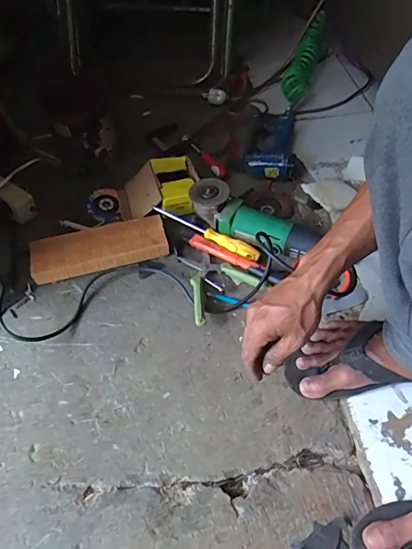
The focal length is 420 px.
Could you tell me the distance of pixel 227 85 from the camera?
111.4cm

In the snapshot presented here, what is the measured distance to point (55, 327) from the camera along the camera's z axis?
27.24 inches

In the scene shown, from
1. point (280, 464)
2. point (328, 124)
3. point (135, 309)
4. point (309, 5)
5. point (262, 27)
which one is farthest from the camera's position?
point (309, 5)

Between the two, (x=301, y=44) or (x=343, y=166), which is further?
(x=301, y=44)

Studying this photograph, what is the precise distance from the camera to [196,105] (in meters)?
1.086

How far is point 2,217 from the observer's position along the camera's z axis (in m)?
0.819

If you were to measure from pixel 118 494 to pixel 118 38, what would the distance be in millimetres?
1065

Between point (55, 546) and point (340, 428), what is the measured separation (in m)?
0.388

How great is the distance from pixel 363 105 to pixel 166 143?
489mm

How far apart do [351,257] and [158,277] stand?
35.8 cm

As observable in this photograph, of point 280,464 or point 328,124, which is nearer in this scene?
point 280,464

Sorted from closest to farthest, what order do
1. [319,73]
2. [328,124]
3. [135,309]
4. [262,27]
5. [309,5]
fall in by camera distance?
[135,309] < [328,124] < [319,73] < [262,27] < [309,5]

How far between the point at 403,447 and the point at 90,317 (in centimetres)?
49.8

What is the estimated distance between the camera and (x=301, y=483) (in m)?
0.537

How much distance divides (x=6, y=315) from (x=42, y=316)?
0.202 ft

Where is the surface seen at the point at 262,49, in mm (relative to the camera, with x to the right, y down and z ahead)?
(170, -679, 1277)

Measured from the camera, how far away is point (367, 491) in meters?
0.533

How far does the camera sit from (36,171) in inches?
33.80

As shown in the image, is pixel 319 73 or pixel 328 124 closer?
pixel 328 124

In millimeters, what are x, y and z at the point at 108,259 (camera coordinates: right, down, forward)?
(-170, -26, 734)

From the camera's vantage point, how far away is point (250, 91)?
3.594 ft

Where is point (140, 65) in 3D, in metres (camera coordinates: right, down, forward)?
(-0.183, -0.586, 1.186)

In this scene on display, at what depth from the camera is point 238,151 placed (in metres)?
0.954
